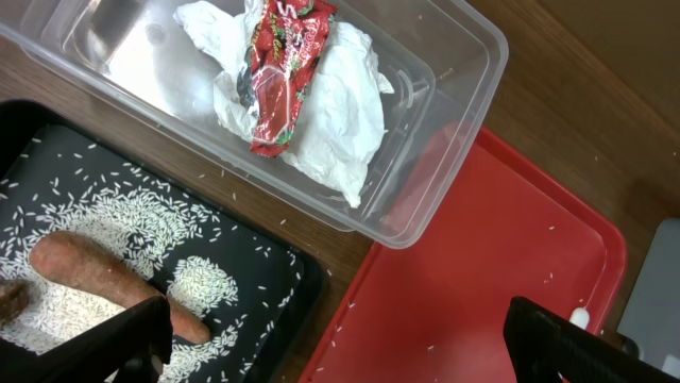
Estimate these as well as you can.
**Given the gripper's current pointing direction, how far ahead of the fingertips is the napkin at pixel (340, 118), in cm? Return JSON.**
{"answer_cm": 22.9}

